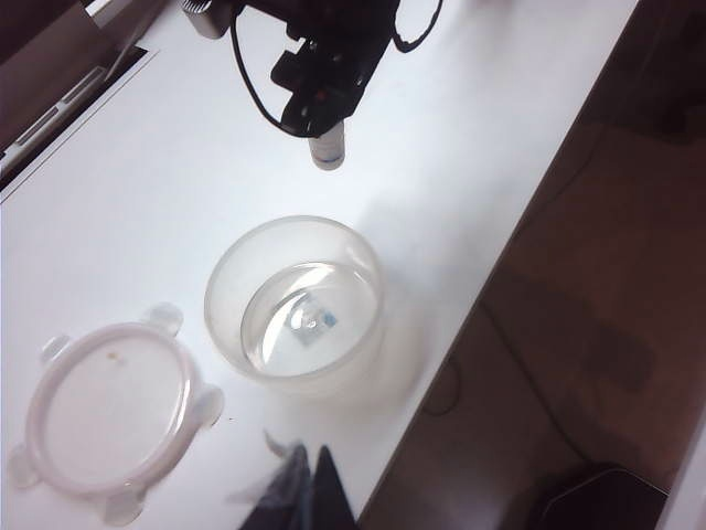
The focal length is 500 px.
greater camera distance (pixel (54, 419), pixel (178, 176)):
Pixel (178, 176).
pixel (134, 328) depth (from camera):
20 in.
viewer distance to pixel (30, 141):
26 in.
